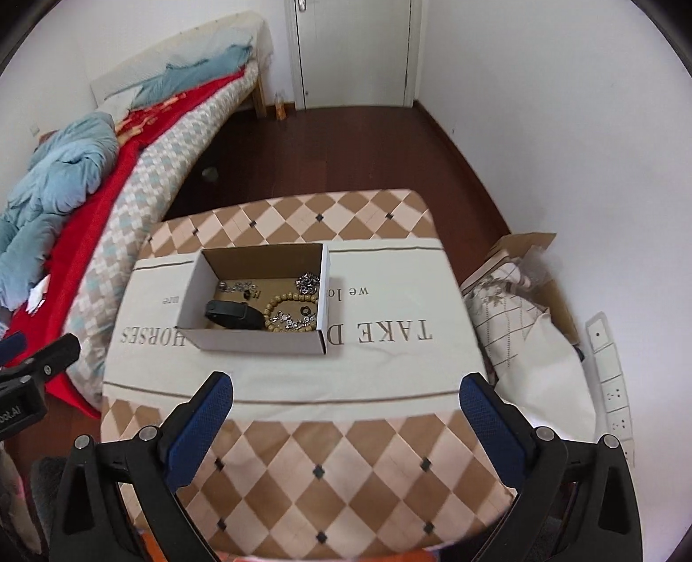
Distance of the spot at pixel column 318, row 121 from camera < 1000 mm? (Y/N)
N
Compare the depth of the spot at pixel column 298, row 376 and the spot at pixel column 129, row 155. Which is farther?
the spot at pixel column 129, row 155
How far is the spot at pixel column 408, row 151 from where the picture was taken?
approximately 1440 mm
Is the spot at pixel column 247, row 371 less than 200 mm from the camera? (Y/N)
N
What's the camera depth reading for the spot at pixel column 382, row 408?
approximately 290 mm
If you stretched a string from the spot at pixel column 408, row 151 straight to the spot at pixel column 298, row 376, how long would it be?
approximately 1484 mm
Give the depth of the spot at pixel column 278, row 356 relative to the camera.
approximately 327 mm
How much distance lies between the spot at pixel column 129, row 155 and the spot at pixel column 247, row 371, point to point?
approximately 796 mm
